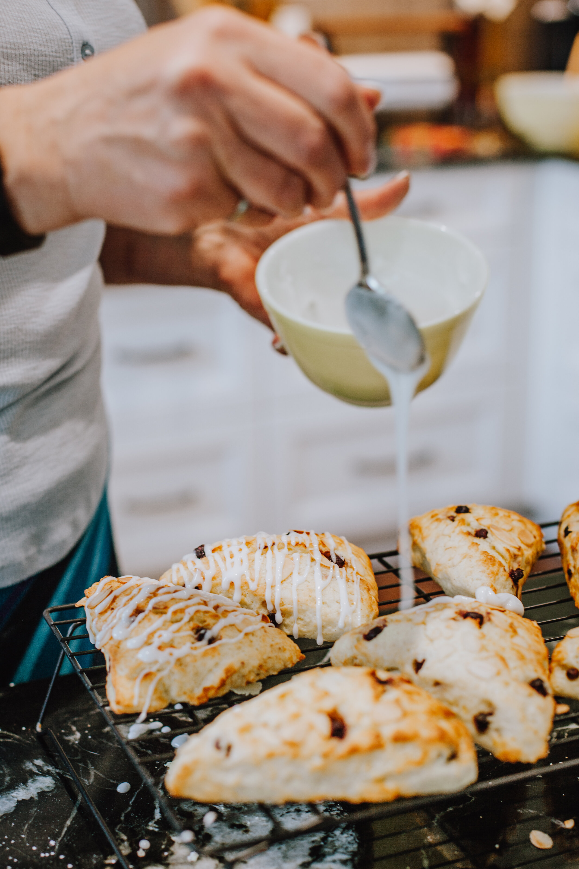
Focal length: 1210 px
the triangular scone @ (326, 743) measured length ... 12.5 cm.
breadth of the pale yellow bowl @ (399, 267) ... 11.9 cm.
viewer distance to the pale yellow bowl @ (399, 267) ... 67.3 cm.
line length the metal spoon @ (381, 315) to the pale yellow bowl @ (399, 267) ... 12.0 cm.
